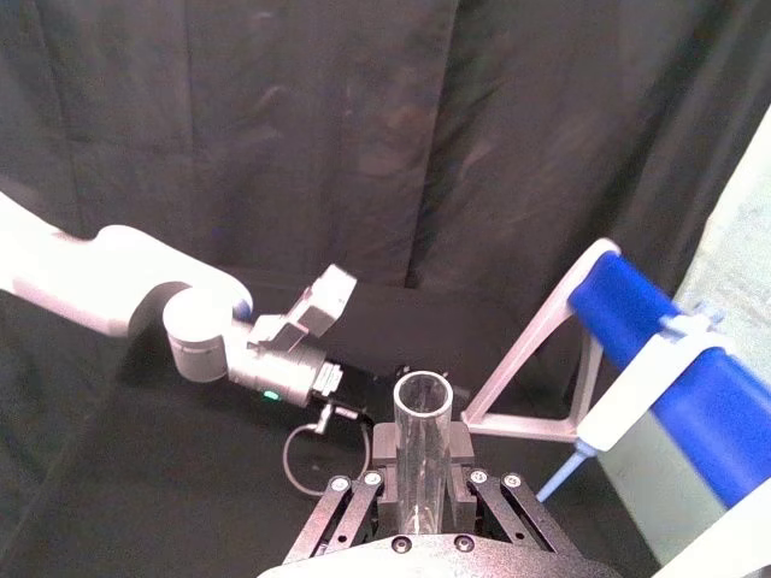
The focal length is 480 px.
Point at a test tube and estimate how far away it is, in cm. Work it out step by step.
Position in the image: (422, 391)
Endpoints: (396, 452), (448, 452)
Size in pixels = 448 - 396 = 52 px
Physical size ~ 1.8 cm
Distance = focal length * physical size / size in pixels = 480 * 1.8 / 52 = 16.6 cm
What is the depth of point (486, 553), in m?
0.116
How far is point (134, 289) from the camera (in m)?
0.441
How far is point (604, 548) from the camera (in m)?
0.498
